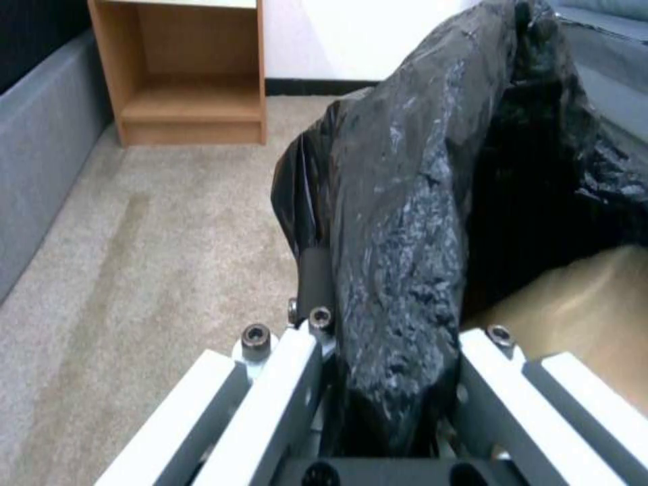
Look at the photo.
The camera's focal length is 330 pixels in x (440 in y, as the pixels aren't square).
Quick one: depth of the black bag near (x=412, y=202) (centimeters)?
10 centimeters
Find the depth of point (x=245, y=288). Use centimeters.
62 centimeters
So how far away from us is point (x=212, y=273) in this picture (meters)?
0.63 meters
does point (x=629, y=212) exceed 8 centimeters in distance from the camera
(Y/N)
Y
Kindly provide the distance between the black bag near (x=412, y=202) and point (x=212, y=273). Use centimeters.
59 centimeters
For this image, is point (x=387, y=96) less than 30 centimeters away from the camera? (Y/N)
Y
